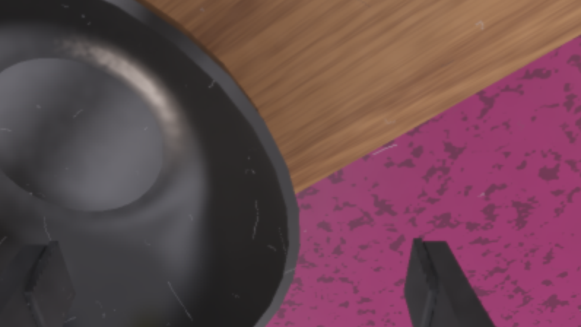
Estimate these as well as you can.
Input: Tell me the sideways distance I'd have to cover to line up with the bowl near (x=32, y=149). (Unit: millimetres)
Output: 72 millimetres to the left
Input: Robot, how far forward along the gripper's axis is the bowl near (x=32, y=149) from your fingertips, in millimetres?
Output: Around 62 millimetres
